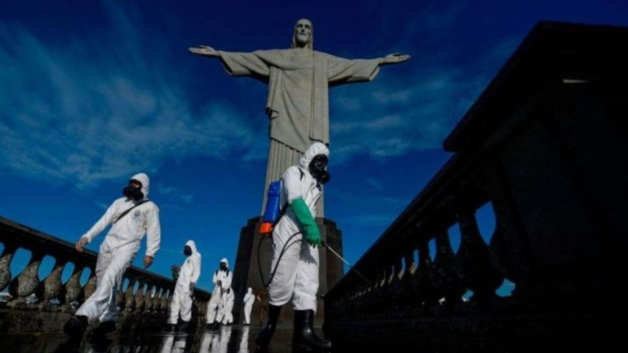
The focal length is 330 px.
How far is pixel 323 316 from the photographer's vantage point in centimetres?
850

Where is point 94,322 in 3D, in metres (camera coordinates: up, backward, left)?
(-2.28, -5.12, 3.42)

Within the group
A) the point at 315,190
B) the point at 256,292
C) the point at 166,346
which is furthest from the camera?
the point at 256,292

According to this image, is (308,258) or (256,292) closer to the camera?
(308,258)

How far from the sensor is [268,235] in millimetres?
3633

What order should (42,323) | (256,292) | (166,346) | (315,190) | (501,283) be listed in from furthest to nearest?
(256,292) → (42,323) → (315,190) → (166,346) → (501,283)

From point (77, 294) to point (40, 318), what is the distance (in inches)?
44.6

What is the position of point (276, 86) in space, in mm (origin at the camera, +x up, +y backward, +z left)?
(3001, -10938, 1246)

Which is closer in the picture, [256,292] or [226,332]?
[226,332]

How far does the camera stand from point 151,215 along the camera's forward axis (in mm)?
4508

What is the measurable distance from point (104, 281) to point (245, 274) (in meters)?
5.32

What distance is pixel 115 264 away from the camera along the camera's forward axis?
3939 millimetres

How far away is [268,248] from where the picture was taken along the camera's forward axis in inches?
326

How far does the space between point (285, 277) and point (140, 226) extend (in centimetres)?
226

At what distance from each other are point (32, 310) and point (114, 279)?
170 centimetres

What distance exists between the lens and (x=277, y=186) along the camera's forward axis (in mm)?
3689

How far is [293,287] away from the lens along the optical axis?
338 cm

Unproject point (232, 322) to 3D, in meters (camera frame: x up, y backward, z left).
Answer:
(-4.35, -9.80, 2.43)

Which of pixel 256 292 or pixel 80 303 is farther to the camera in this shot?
pixel 256 292

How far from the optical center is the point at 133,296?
28.0 ft

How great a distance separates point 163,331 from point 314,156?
439 centimetres

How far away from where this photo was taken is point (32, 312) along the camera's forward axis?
172 inches

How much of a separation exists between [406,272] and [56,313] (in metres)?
5.18
